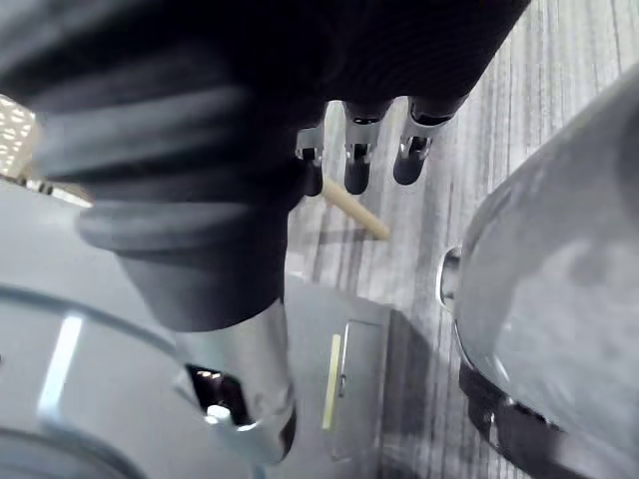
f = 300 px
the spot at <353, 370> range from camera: 36.1 cm
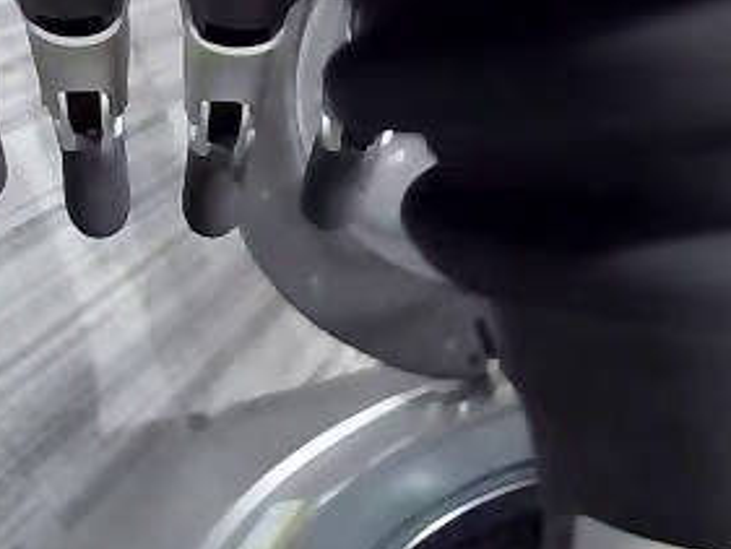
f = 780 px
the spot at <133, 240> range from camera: 93.1 cm
